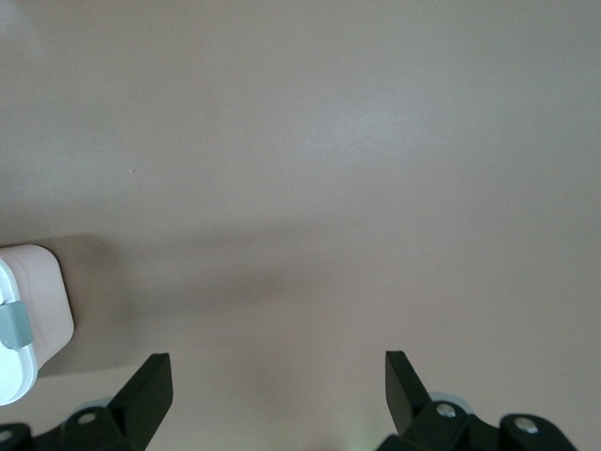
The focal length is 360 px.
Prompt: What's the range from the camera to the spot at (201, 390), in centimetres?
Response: Roughly 68.5 cm

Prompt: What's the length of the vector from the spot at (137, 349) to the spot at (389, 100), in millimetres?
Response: Roughly 632 mm

